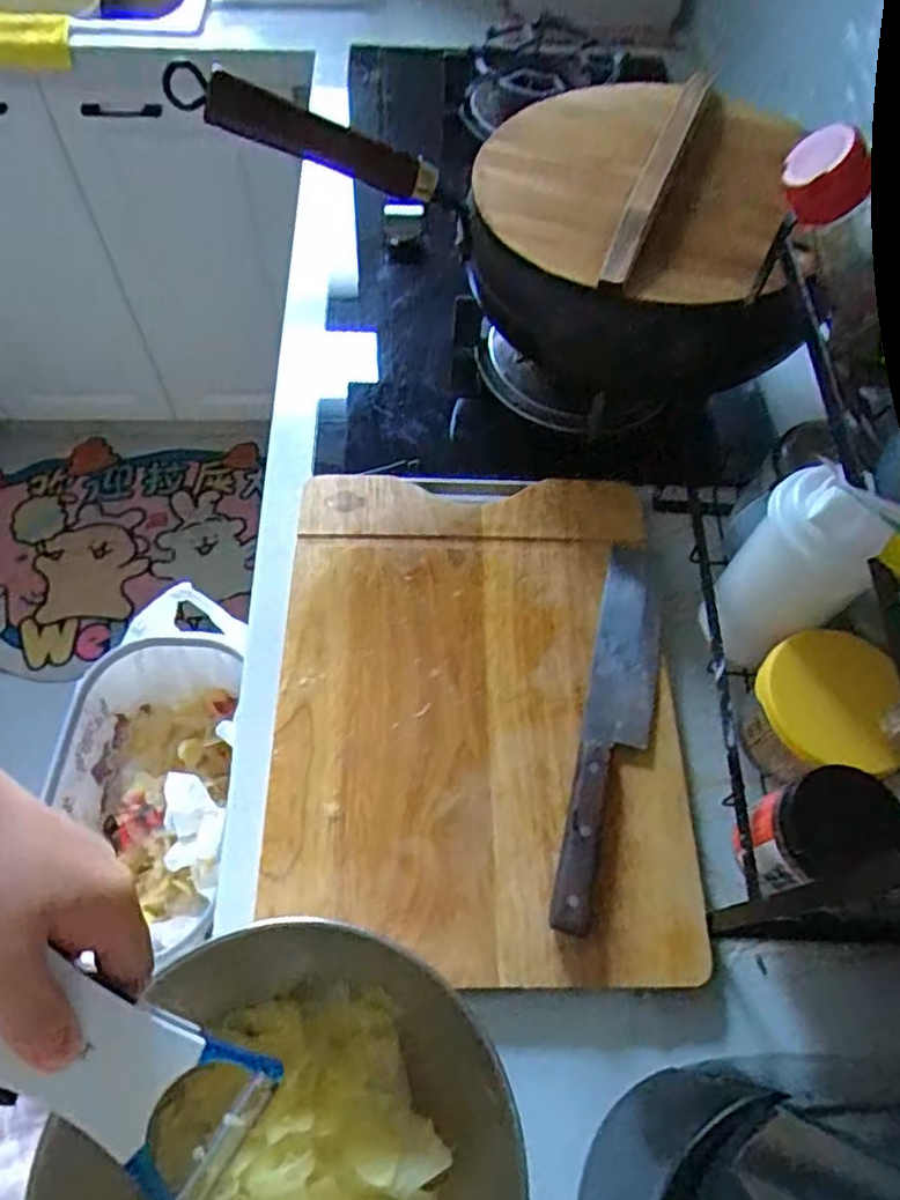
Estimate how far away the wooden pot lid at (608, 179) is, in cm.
53.8
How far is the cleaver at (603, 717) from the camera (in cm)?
51.7
